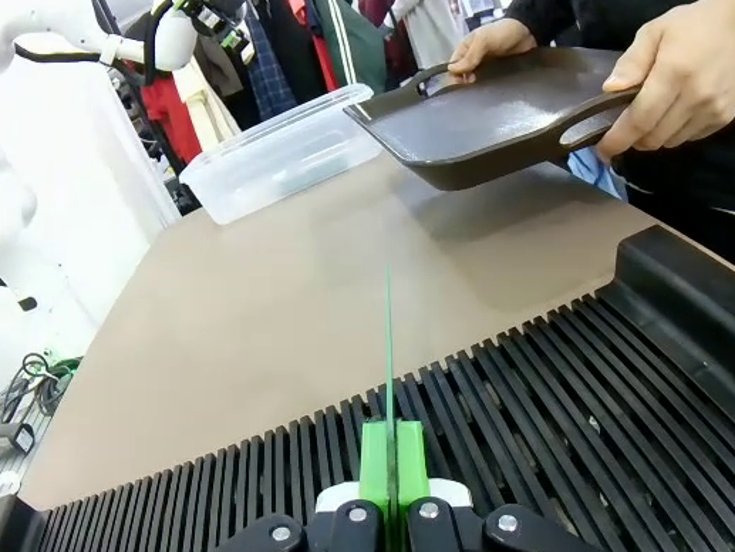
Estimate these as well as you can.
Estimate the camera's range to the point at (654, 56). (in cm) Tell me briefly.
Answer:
Relative to the camera, the point at (654, 56) sits at a depth of 27.9cm.
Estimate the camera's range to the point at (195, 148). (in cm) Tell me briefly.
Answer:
Relative to the camera, the point at (195, 148) sits at a depth of 204.1cm.
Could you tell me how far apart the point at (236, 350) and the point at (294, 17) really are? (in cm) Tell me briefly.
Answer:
A string stretched from the point at (236, 350) to the point at (294, 17) would measure 164.1cm.
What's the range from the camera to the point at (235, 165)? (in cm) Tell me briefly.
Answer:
The distance between the lens and the point at (235, 165) is 74.4cm.
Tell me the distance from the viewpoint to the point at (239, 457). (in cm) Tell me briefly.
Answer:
The point at (239, 457) lies at roughly 26.9cm from the camera.
